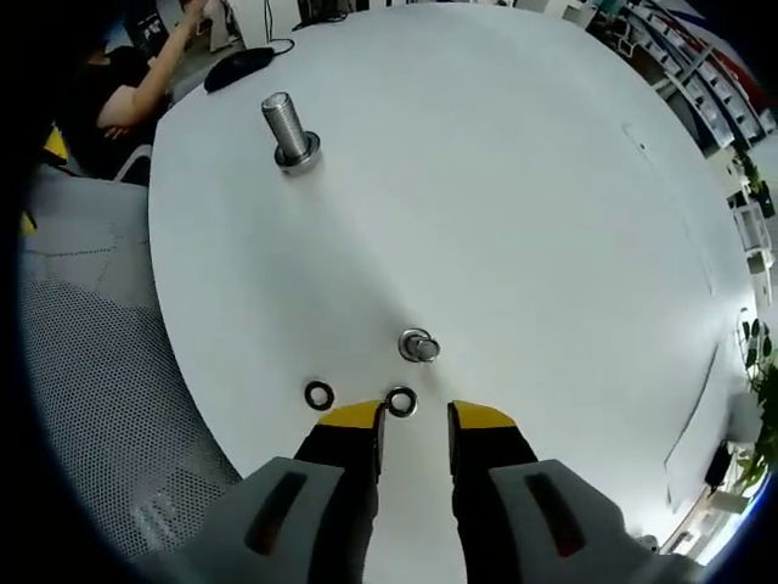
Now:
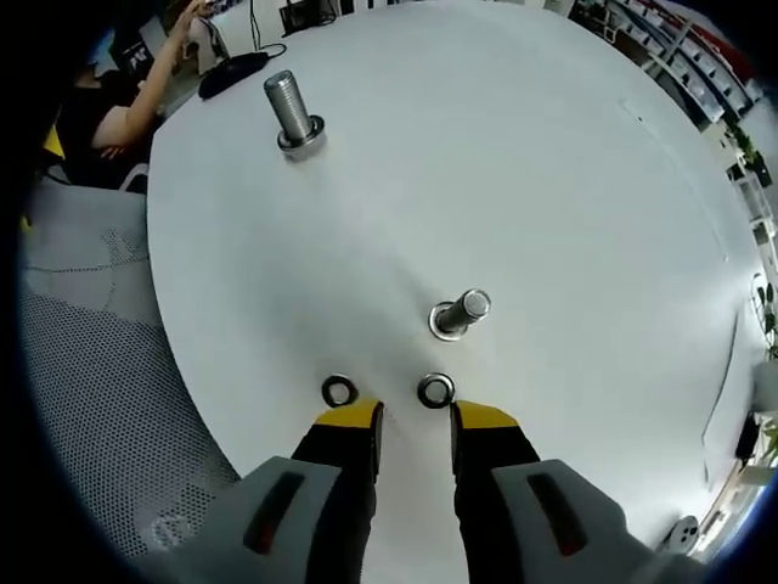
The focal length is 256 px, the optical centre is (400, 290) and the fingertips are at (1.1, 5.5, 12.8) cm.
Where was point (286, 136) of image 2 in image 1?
[283, 153]
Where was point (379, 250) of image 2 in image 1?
[371, 264]
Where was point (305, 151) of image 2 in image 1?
[301, 168]
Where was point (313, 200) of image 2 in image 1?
[305, 216]
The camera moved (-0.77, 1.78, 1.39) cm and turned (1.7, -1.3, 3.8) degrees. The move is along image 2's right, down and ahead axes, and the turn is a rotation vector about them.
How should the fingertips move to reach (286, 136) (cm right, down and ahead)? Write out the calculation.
Same point in image 1: (283, 153)
Lens distortion: too large to triangulate
Estimated depth ≈ 13.7 cm
Right of the camera ≈ -7.7 cm
Down from the camera ≈ -10.3 cm
Offset = (right, down, depth) − fingertips = (-7.7, -10.3, 13.7) − (1.1, 5.5, 12.8) = (-8.8, -15.8, 0.9) cm
Between the fingers? no
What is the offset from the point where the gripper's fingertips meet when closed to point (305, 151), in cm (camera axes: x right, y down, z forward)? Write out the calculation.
Same point in image 1: (301, 168)
Lens distortion: too large to triangulate
Estimated depth ≈ 14.8 cm
Right of the camera ≈ -6.5 cm
Down from the camera ≈ -9.5 cm
Offset = (right, down, depth) − fingertips = (-6.5, -9.5, 14.8) − (1.1, 5.5, 12.8) = (-7.6, -15.0, 2.0) cm
Between the fingers? no
